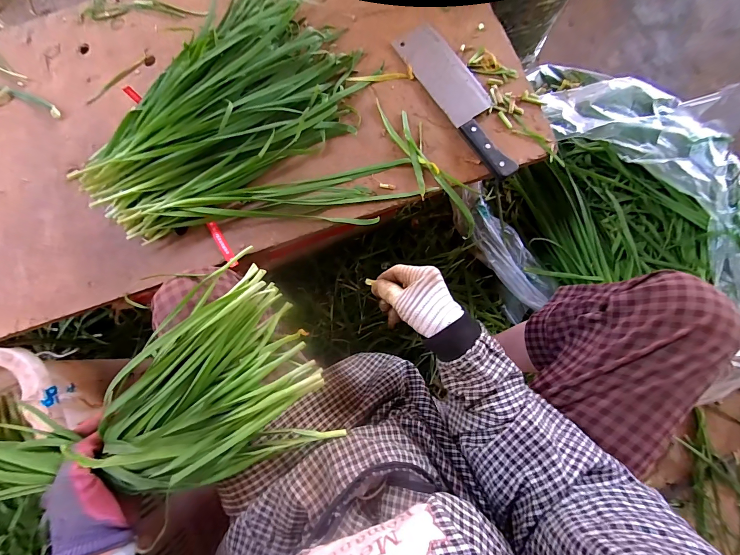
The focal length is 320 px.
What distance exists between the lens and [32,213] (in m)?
0.46

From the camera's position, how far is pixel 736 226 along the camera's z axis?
1.601 feet

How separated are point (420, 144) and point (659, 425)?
428 millimetres

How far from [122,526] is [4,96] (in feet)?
2.09

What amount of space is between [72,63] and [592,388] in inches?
34.11

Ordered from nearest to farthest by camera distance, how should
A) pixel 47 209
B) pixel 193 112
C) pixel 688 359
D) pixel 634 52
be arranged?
1. pixel 688 359
2. pixel 193 112
3. pixel 47 209
4. pixel 634 52

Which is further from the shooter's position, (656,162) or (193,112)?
(656,162)

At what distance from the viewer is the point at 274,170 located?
1.483 ft

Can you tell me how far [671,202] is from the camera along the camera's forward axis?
0.57m

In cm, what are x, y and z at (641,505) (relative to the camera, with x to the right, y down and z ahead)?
(21.4, 18.0, 25.3)

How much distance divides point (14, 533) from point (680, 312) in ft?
3.00

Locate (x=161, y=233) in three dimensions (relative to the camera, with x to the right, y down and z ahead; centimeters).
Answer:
(-28.5, -6.0, 43.9)

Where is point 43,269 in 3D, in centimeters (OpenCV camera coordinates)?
(-45.0, -1.1, 44.3)

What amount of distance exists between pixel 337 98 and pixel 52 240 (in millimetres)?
450

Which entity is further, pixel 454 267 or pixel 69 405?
pixel 454 267

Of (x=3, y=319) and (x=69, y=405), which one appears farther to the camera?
(x=69, y=405)

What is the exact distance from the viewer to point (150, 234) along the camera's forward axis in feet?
1.44

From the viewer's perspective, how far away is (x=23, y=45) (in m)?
0.52

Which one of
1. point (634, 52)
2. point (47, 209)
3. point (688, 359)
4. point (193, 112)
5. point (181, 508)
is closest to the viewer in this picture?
point (688, 359)

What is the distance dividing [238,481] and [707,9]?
174.1cm

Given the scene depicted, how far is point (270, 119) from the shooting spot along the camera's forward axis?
17.49 inches

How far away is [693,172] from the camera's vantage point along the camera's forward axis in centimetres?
49.2

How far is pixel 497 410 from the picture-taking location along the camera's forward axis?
1.074 ft
